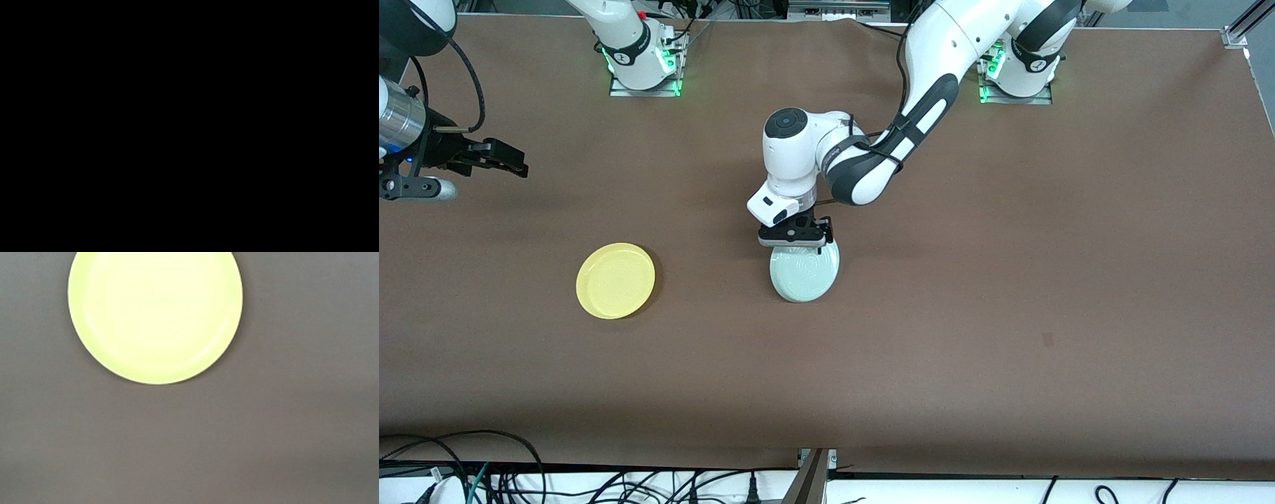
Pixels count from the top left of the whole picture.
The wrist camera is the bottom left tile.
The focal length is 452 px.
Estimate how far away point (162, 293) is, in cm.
48.9
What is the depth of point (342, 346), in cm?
50.3
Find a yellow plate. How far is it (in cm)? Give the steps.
Pixel: (156, 294)
Edge pixels: (68, 294), (242, 294)
Span in pixels = 242 - 68 = 174 px
Actual span ≈ 18.7 cm
Distance = focal length × actual span / span in pixels = 452 × 18.7 / 174 = 48.6 cm
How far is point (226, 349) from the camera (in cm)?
49.8
